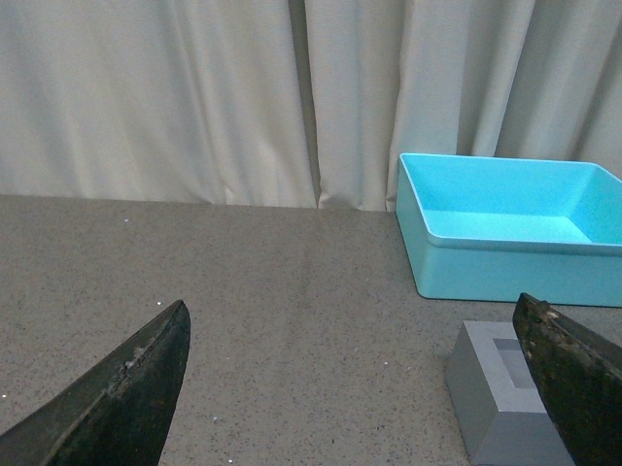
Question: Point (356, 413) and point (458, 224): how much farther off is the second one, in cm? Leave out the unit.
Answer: 28.6

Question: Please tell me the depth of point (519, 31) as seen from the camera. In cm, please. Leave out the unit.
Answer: 51.1

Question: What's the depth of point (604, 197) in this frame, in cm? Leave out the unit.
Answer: 59.1

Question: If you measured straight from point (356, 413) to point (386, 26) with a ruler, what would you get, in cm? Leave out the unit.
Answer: 49.0

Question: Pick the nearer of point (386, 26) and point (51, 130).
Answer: point (386, 26)

